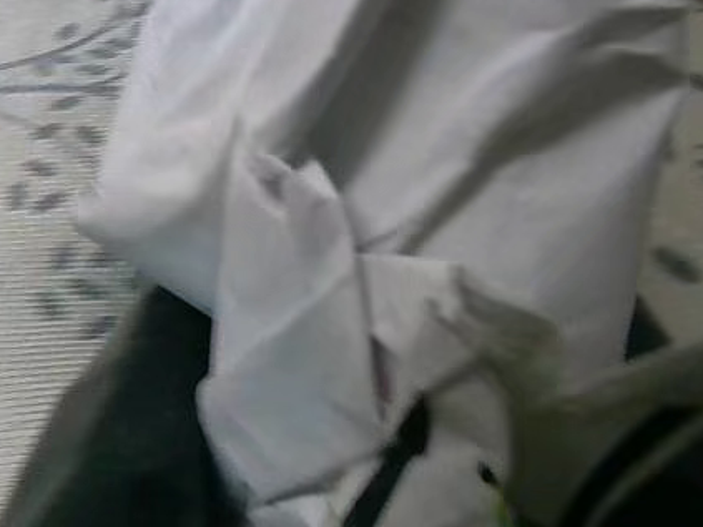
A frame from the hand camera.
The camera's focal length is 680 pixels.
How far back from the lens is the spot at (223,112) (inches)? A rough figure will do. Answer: 3
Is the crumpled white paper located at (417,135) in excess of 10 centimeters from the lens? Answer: No.
